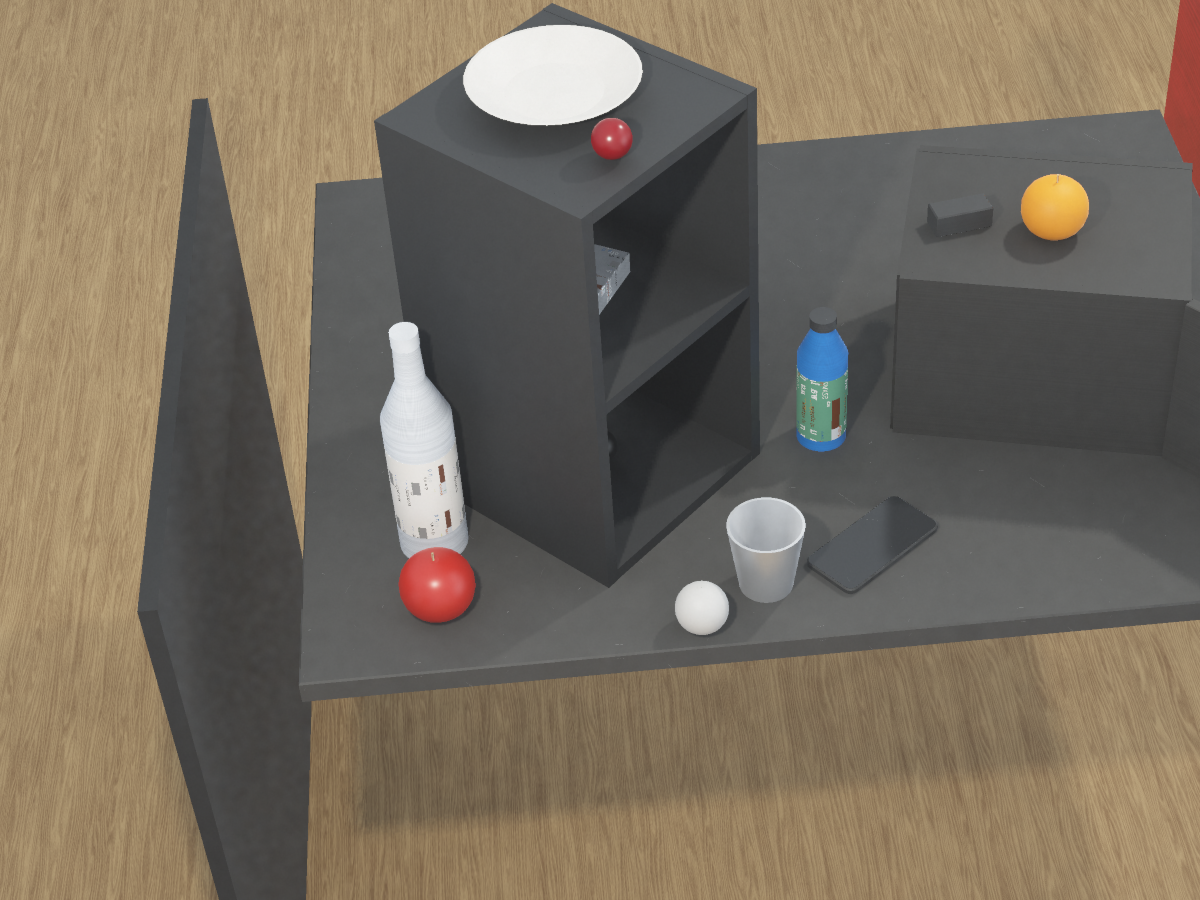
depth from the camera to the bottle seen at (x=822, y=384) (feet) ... 8.2
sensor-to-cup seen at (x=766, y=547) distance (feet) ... 7.9
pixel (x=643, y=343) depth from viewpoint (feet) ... 7.6
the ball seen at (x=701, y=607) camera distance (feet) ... 7.6
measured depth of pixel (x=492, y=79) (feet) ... 7.4
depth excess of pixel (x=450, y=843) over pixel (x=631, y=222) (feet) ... 2.5
